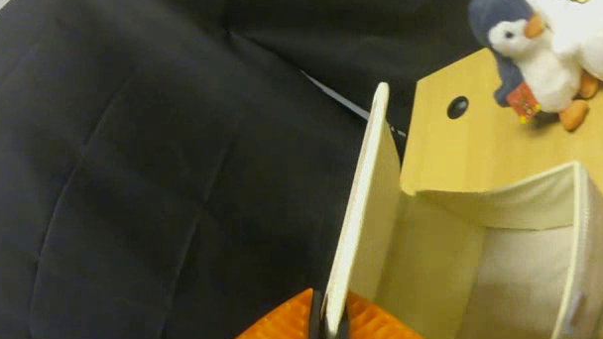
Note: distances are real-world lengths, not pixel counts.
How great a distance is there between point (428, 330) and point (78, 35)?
1.16 metres

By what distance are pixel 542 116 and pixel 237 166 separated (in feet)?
2.48

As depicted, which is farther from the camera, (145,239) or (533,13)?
(145,239)

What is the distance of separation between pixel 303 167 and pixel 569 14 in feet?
2.71

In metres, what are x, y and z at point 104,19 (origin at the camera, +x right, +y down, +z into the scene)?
(-0.635, -0.529, 0.783)

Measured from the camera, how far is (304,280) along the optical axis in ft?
3.06

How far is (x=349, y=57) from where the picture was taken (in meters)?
0.86

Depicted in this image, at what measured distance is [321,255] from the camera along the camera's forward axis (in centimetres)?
96.7

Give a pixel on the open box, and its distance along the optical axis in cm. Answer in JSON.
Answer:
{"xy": [582, 256], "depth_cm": 15.5}

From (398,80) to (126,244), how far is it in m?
0.91

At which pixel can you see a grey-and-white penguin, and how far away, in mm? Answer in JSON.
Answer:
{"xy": [529, 57], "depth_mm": 311}

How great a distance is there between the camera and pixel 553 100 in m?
0.33

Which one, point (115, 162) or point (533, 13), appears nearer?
point (533, 13)

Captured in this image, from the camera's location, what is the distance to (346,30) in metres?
0.75

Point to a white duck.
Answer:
(596, 29)

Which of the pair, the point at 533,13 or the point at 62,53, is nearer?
the point at 533,13

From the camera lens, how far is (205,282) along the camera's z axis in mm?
820

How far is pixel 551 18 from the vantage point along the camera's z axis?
27.2cm

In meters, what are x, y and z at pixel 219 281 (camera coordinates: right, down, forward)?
(-0.231, 0.354, 0.838)

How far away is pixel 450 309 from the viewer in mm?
330
